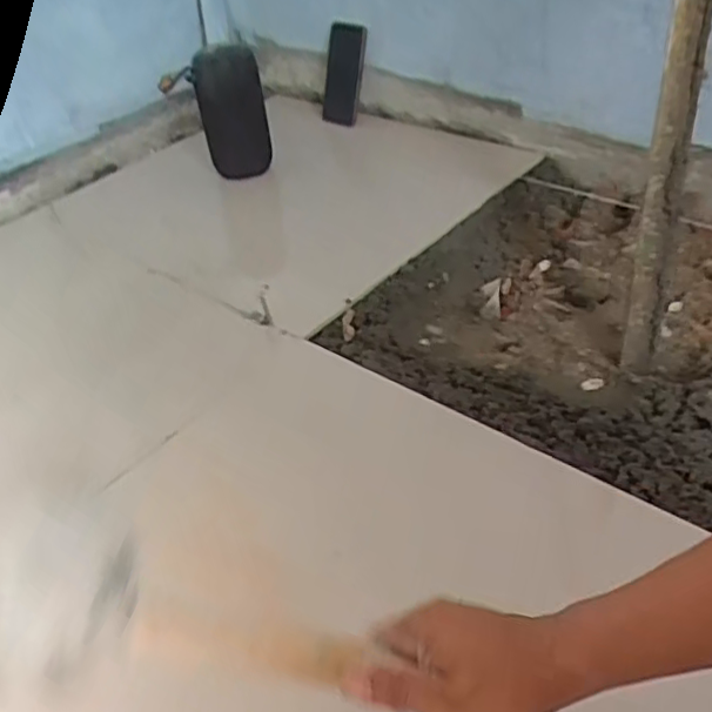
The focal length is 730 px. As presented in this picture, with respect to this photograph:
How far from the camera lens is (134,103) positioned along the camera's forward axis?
1297 millimetres

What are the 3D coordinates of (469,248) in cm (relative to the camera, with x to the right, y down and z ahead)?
(14.9, -14.1, 95.4)

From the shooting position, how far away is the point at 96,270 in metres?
0.938

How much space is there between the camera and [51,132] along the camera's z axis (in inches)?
48.54

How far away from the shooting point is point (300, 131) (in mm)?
1267

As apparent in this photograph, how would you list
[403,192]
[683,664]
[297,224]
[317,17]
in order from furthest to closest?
1. [297,224]
2. [403,192]
3. [317,17]
4. [683,664]

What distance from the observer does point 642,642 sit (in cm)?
36.5

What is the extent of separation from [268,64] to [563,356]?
2.596ft

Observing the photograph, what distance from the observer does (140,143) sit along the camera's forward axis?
1273 millimetres

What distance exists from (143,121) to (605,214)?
773 mm

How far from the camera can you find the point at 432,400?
0.718 metres

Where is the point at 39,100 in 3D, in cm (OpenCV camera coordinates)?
(-51.9, -41.9, 119.2)

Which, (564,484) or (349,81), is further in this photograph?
(349,81)

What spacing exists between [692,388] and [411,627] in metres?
0.473

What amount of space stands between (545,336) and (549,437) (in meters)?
0.216

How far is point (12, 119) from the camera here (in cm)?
112.1

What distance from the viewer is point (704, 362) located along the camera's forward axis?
79.8 centimetres

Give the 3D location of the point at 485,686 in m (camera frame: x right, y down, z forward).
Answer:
(0.068, 0.174, 0.382)

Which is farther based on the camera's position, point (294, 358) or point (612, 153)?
point (612, 153)

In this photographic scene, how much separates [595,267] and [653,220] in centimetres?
20.6

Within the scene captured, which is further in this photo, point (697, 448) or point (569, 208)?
point (569, 208)

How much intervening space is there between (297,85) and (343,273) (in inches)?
13.77

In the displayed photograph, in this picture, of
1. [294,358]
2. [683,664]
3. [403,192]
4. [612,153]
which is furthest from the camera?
[403,192]
